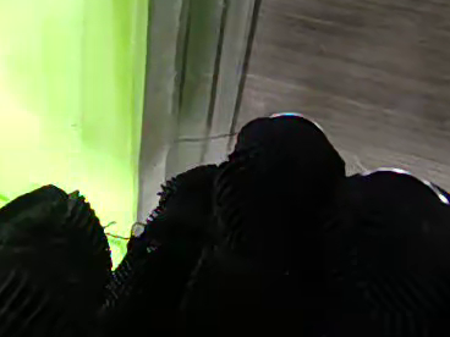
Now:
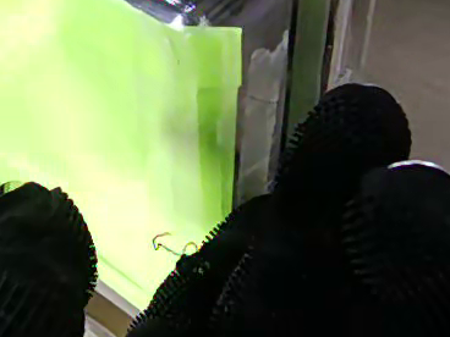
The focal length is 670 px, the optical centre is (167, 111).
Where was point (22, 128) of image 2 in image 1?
out of view
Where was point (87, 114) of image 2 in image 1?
out of view
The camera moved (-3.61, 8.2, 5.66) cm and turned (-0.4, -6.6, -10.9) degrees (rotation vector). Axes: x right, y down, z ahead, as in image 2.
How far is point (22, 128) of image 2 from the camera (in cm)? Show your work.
Match in image 1: out of view, so can't triangulate
Depth ≈ 18.4 cm
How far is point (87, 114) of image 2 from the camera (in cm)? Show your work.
Match in image 1: out of view, so can't triangulate
Depth ≈ 15.7 cm
